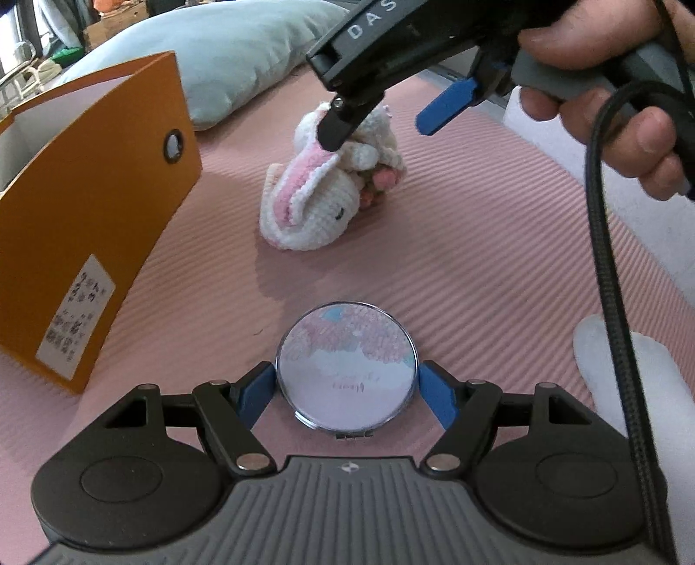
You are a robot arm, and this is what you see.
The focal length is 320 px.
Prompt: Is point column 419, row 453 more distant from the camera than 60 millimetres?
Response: yes

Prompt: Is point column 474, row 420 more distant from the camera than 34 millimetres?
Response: yes

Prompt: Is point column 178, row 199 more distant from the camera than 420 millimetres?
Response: no

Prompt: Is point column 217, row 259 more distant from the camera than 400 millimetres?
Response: no

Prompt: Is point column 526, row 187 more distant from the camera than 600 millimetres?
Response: no

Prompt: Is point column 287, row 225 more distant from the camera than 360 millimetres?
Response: no

